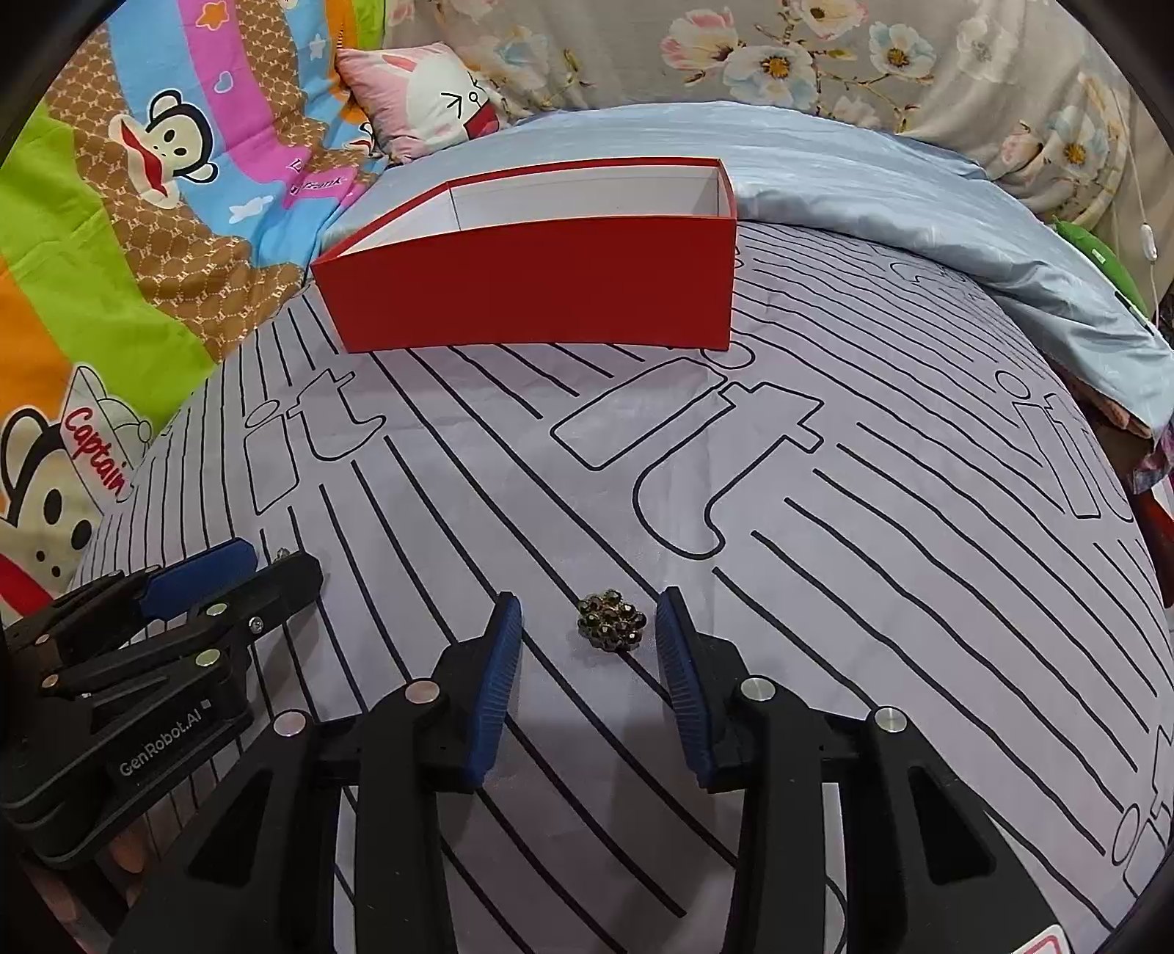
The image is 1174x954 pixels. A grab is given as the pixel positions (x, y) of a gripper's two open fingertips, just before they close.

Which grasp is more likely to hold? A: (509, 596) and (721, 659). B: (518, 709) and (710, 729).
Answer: A

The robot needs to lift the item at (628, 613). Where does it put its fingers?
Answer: [[525, 625], [703, 619]]

